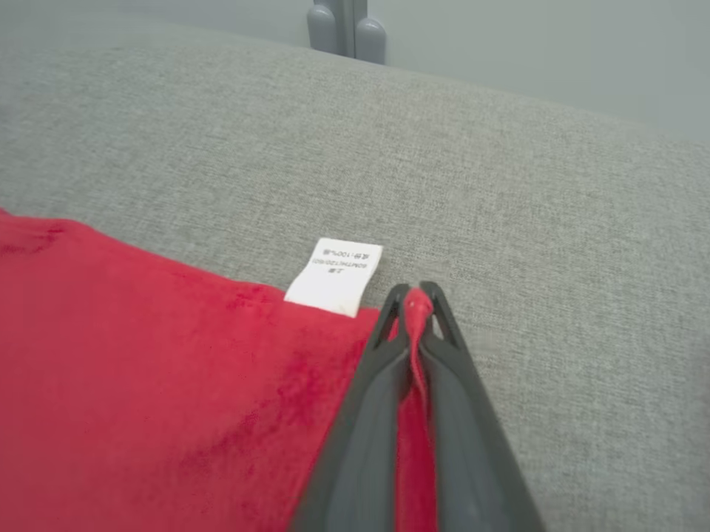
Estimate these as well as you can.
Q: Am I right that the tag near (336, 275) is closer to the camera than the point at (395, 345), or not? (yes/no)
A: no
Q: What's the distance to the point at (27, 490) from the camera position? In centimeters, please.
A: Roughly 11 cm.
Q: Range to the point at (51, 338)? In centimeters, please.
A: Close to 13 cm.
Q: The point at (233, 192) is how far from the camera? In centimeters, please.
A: 17 cm, roughly.
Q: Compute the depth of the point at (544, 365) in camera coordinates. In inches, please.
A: Maybe 5 in.
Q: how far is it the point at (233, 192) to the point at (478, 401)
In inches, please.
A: That's roughly 5 in.
